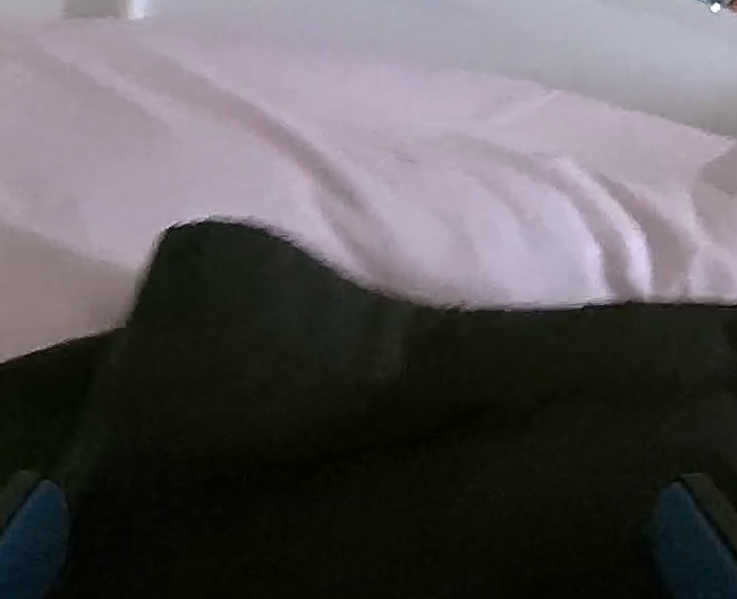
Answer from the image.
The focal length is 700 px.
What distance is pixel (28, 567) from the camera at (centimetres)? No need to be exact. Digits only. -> 9
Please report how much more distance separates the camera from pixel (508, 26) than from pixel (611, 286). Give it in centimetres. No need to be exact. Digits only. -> 12
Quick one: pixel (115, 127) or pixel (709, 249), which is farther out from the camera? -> pixel (709, 249)
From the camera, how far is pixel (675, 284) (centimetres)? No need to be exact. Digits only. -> 33
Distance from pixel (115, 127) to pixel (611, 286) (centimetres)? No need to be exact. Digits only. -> 23
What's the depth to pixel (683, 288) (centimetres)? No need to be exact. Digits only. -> 33
